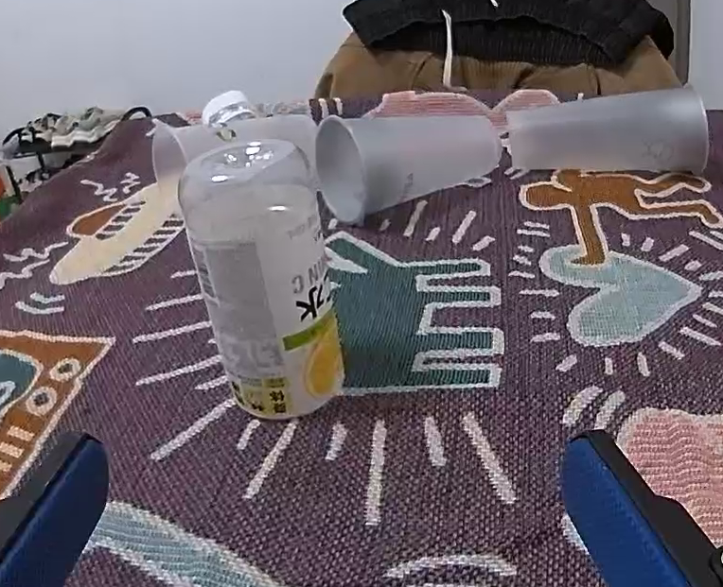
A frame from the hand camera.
Please identify which of the point at (x=130, y=552) and the point at (x=351, y=401) is nearest the camera.
(a) the point at (x=351, y=401)
(b) the point at (x=130, y=552)
(b)

Which one's nearer, the point at (x=132, y=84) or the point at (x=492, y=476)?
(a) the point at (x=132, y=84)
(b) the point at (x=492, y=476)
(b)

From the camera's viewpoint, is the point at (x=511, y=500) closer in than the point at (x=99, y=283)?
(a) Yes
(b) No
(a)

is the point at (x=618, y=46) closer than 0.4m to the camera
(a) No
(b) Yes
(a)

